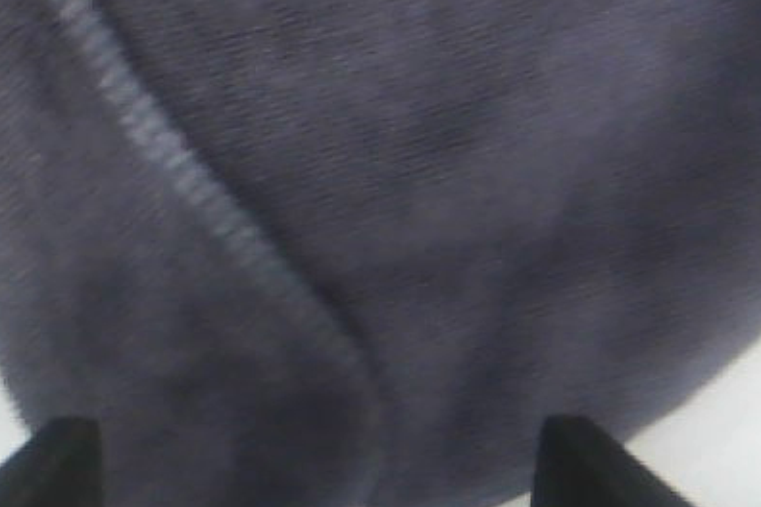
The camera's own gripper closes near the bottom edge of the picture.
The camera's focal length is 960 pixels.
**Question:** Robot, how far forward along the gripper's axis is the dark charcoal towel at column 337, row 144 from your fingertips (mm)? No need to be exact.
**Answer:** 52mm

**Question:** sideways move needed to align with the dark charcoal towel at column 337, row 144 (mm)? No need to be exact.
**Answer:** 4mm to the right

